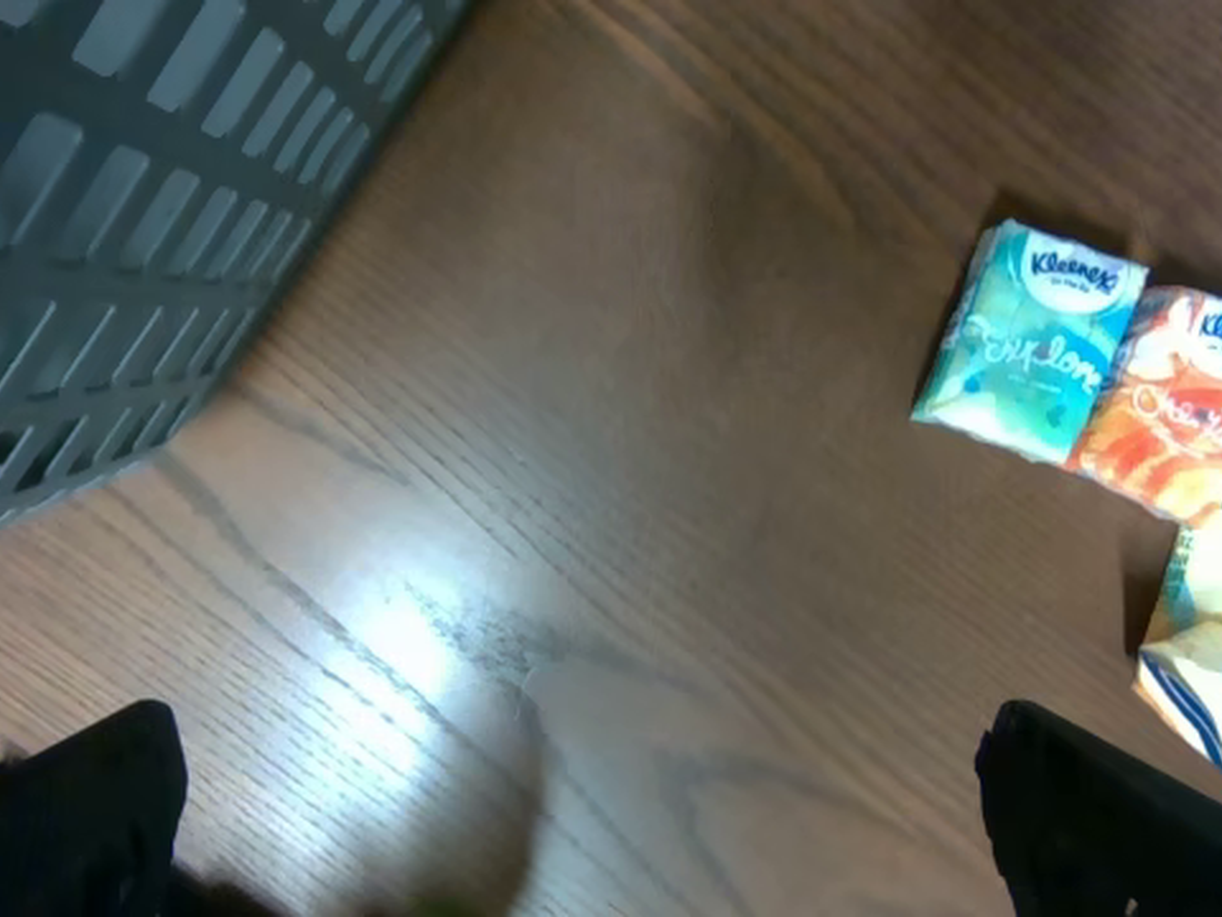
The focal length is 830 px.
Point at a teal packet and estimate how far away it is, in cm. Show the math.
Pixel: (1052, 294)
Endpoints: (992, 441), (1071, 239)
Apparent span = √((1071 - 992)² + (441 - 239)²) = 217 px
True span ≈ 7.3 cm
Distance from the camera = focal length · true span / apparent span = 830 · 7.3 / 217 = 27.9 cm
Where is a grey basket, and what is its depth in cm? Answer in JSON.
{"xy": [54, 169], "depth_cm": 15.1}
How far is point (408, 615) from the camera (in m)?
0.335
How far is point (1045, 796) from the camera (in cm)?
8.3
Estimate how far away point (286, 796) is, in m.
0.346
